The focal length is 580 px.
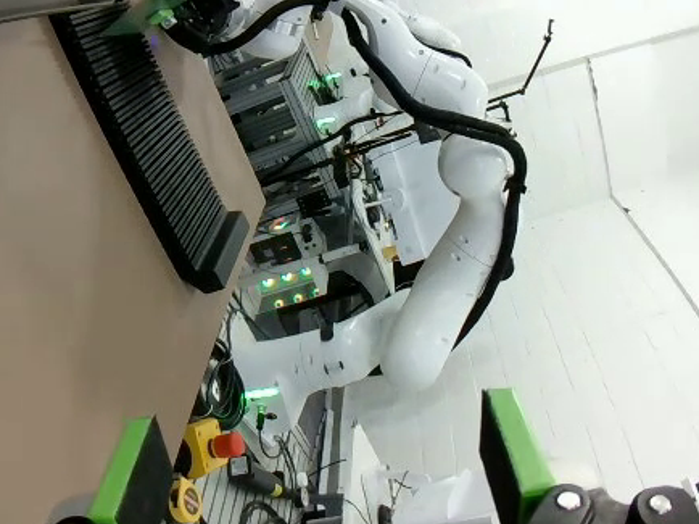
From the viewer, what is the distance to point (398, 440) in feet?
11.83

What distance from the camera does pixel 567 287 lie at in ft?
13.33

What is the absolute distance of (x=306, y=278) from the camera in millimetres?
2939

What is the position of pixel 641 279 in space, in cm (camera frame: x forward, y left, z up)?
(382.0, -208.9, -13.3)

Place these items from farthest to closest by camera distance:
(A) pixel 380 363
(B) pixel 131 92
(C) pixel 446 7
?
(C) pixel 446 7 > (A) pixel 380 363 > (B) pixel 131 92

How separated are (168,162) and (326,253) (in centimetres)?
225.0

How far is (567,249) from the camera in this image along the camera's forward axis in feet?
14.38

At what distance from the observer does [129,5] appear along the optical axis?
726mm

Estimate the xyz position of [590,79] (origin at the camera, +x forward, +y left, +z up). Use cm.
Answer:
(411.5, -187.9, 138.6)

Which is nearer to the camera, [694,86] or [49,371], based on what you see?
[49,371]

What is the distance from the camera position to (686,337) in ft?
10.78

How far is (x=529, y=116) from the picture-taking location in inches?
169.93

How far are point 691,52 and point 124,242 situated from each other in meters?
4.76

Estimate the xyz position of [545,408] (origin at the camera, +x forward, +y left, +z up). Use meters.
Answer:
(3.356, -1.198, -0.889)

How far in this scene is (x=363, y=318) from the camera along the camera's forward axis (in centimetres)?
104.5

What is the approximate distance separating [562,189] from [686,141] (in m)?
1.21

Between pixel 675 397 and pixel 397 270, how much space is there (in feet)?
6.05

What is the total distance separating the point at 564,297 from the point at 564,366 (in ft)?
2.10

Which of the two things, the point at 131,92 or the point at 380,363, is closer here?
the point at 131,92

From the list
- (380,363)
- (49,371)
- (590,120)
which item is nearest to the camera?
(49,371)

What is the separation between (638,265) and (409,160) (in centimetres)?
229.8

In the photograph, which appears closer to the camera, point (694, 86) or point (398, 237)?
point (398, 237)

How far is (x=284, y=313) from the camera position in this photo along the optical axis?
323.4 cm
